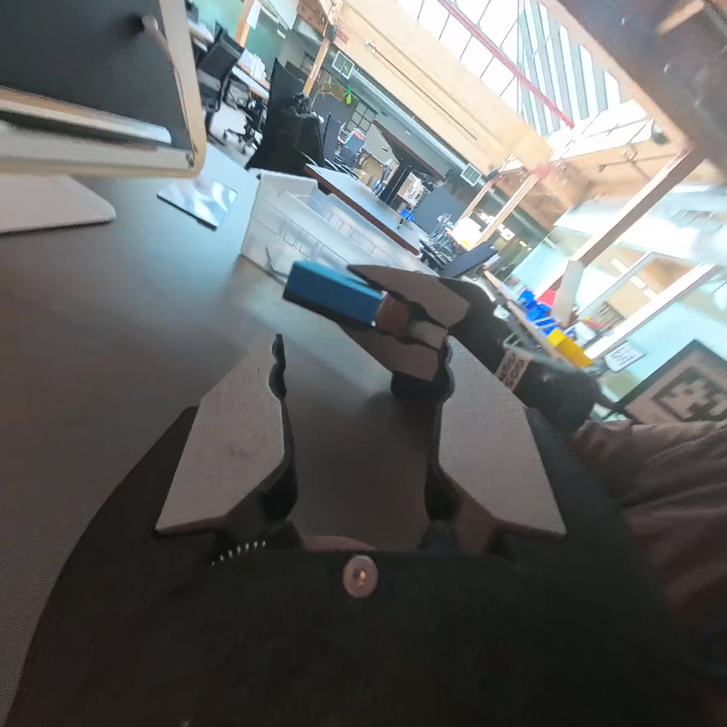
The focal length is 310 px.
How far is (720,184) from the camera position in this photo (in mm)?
3439

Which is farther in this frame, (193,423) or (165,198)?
(165,198)

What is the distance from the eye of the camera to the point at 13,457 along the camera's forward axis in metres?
0.14

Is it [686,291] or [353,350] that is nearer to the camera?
[353,350]

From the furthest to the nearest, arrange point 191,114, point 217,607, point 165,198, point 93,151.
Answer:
point 165,198 > point 191,114 > point 93,151 > point 217,607

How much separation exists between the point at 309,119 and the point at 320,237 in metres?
1.98

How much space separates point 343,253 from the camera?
37.0 cm

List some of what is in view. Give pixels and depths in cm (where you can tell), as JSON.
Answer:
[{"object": "monitor", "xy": [90, 78], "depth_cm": 19.3}, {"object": "clear plastic bin", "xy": [291, 220]}, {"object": "dark table", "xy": [118, 314], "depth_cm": 22.4}]

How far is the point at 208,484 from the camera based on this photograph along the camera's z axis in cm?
6.8

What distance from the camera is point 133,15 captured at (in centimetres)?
22.0

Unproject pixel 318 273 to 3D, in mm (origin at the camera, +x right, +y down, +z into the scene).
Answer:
(-24, -47, 161)

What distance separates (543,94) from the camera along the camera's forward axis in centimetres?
481.5

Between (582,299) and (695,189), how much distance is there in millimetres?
1666

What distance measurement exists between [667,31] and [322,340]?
15.780 ft

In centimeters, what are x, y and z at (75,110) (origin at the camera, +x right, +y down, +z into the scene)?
(-17.5, -15.4, 18.5)

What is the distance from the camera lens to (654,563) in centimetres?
29.6

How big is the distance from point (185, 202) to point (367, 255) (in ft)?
0.87

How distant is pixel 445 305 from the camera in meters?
0.22
